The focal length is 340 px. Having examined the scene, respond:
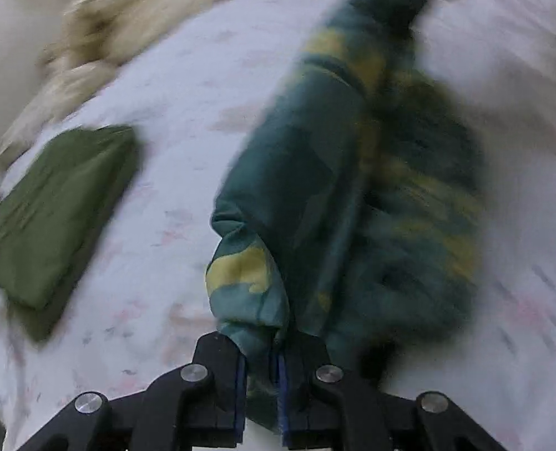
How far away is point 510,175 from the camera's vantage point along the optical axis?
18.9cm

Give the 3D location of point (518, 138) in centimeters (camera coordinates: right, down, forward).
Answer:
(17.6, -6.2, 19.8)

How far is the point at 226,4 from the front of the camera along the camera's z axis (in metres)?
0.672

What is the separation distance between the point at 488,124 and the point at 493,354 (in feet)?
0.547

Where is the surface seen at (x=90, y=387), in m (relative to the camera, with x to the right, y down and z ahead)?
(-0.173, 0.153, 0.257)

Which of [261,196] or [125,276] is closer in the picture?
[261,196]

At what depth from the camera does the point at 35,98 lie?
1.141 m

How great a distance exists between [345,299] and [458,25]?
0.332 meters

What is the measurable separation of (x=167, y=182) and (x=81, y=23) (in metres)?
0.839

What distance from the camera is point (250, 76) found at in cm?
41.4

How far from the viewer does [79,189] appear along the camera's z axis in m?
0.395

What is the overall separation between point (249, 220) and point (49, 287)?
0.341 m

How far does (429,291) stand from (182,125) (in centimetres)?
38.0

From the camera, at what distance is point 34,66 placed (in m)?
1.226

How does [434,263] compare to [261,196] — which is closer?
[261,196]

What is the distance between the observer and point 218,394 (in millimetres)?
72

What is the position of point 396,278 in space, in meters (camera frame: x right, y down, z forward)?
(0.058, 0.026, 0.159)

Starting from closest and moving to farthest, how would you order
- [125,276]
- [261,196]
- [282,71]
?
[261,196]
[125,276]
[282,71]

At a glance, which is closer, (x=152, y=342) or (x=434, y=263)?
(x=434, y=263)

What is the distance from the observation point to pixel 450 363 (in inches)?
6.09

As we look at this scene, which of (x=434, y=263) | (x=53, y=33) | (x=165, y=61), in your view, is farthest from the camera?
(x=53, y=33)

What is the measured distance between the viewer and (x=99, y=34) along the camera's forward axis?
846mm

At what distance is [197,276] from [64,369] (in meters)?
0.194
